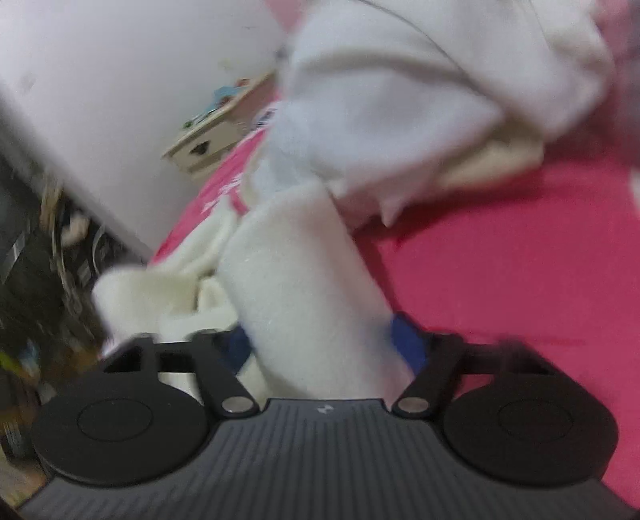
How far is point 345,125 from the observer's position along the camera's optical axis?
19.4 centimetres

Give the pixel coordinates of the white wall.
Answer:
(120,80)

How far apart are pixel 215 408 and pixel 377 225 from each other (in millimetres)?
230

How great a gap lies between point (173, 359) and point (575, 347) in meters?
0.191

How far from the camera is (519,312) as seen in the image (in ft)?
0.497

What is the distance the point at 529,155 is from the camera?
0.575 ft

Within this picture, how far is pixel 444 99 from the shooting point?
0.573 feet

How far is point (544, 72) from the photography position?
132mm

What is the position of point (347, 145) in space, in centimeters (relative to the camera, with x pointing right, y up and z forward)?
(1.5, 8.1, 19.6)

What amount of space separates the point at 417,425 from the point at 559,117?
0.221 meters

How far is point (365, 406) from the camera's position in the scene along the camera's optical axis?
6.0cm

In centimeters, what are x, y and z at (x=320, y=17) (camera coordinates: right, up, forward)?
(-0.4, 20.9, 19.2)

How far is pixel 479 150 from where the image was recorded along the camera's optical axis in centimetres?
18.7

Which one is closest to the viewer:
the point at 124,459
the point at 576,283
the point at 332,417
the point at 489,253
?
the point at 124,459

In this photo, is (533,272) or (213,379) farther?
(533,272)

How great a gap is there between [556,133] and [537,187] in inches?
1.94

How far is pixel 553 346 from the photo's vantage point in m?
0.126

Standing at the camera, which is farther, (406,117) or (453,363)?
(406,117)
